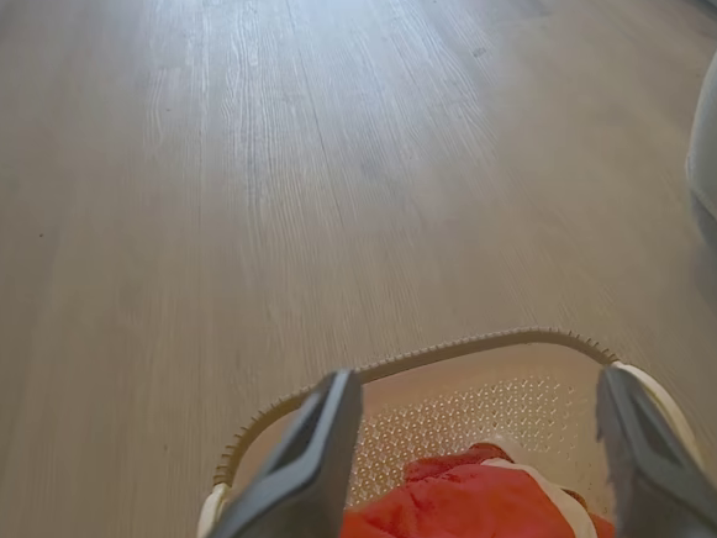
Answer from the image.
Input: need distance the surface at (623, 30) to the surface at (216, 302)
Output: 92.6 cm
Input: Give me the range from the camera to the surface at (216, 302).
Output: 75.5 cm
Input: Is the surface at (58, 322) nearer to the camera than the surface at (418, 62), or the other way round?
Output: The surface at (58, 322)
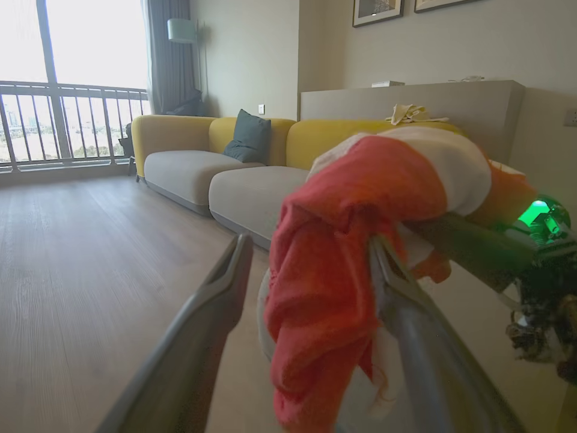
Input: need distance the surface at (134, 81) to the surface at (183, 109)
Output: 63.2 cm
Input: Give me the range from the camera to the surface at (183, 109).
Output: 308.0 cm
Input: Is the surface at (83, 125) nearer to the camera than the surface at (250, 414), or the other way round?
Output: The surface at (250, 414)
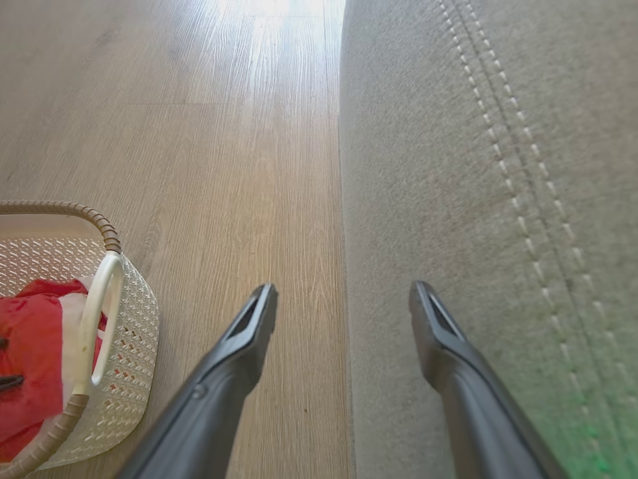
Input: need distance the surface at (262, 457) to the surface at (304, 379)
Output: 8.5 cm
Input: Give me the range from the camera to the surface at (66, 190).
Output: 51.0 cm
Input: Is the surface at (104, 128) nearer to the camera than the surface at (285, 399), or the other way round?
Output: The surface at (285, 399)
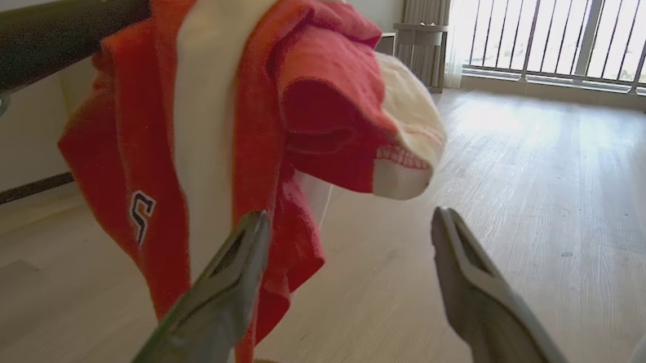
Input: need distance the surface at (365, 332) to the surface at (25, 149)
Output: 124.0 cm
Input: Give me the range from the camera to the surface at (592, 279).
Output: 98.9 cm
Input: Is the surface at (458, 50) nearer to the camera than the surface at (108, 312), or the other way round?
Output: The surface at (108, 312)
